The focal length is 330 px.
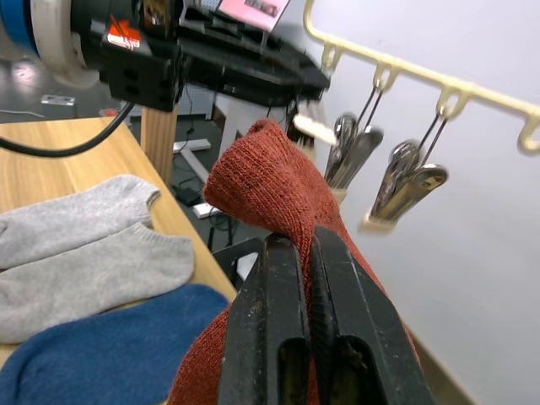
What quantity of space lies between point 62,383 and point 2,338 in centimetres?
6.7

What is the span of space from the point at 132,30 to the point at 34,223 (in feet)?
0.945

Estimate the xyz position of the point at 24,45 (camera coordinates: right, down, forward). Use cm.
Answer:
(-11.5, -7.2, 15.1)

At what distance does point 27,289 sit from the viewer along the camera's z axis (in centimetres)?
28.9

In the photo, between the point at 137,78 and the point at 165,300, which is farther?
the point at 165,300

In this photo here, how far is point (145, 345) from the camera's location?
0.936ft

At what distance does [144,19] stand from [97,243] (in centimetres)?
26.6

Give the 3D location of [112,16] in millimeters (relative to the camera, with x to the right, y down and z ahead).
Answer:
(-68, -79, 141)

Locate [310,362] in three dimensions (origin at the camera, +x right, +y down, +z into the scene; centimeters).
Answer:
(0.8, 3.1, 6.3)

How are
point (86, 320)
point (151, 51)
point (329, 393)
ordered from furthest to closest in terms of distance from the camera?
point (86, 320)
point (151, 51)
point (329, 393)

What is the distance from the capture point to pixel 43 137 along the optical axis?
456 millimetres

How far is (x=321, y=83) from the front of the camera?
6.93 inches

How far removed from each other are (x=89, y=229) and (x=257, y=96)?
0.914ft

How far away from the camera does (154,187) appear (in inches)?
16.47

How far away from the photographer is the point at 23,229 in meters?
0.329

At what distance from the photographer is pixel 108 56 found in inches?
5.67

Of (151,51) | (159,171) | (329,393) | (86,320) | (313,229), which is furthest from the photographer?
(159,171)

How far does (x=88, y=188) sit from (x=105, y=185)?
0.021 meters

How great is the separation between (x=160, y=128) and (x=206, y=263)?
216 millimetres

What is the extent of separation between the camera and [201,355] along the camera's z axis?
97 mm

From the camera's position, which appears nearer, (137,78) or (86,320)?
(137,78)

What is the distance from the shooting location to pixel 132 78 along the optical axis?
150mm

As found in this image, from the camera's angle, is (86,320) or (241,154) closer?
(241,154)
